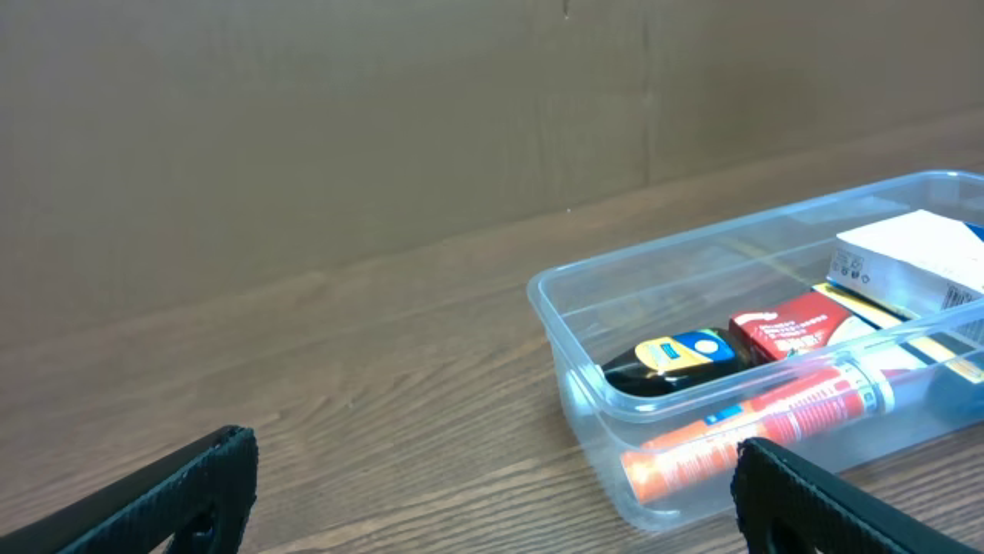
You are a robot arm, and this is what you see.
> So is the container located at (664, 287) left of the fingers, or right of them? Answer in JSON.
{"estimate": "right"}
> Determine the axial distance between the fingertips and the container. Use mm. Answer in JSON.
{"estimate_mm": 225}
